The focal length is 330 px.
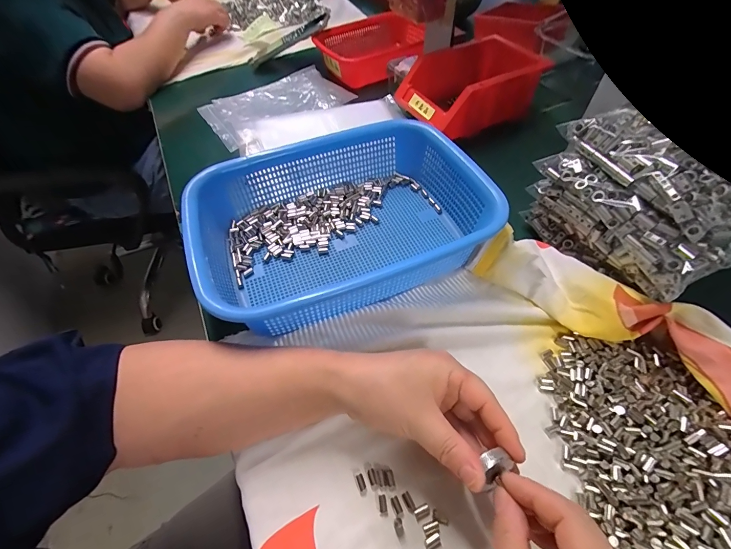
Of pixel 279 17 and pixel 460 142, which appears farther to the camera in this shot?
pixel 279 17

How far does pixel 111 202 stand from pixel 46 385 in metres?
0.760

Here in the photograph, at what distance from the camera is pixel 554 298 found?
1.008 ft

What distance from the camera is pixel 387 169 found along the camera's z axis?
434 millimetres

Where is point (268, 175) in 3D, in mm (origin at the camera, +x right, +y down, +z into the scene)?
(-110, -112, 379)

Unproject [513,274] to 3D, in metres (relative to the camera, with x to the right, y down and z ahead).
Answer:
(0.146, 0.000, 0.329)

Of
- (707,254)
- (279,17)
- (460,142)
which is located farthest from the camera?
(279,17)

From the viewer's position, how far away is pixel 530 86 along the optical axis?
45.6 cm

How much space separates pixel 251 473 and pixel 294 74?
0.636 m

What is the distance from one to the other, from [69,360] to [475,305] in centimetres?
32.2

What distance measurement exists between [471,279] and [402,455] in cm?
18.4

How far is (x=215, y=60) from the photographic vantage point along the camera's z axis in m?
0.660

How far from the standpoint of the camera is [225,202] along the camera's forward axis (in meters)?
0.371

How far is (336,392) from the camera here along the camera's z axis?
229 millimetres

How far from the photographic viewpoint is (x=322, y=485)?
0.250 metres

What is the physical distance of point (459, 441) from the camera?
206mm

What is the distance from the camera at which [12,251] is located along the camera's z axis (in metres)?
0.864

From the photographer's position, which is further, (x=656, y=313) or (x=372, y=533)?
(x=656, y=313)

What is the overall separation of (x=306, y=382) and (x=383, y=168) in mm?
298

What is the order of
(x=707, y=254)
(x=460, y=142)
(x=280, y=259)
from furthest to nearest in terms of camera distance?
(x=460, y=142)
(x=280, y=259)
(x=707, y=254)

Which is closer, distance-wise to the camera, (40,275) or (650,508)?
(650,508)

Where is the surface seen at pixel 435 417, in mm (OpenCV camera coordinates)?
(44, 91, 213)

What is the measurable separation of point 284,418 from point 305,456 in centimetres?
4.3
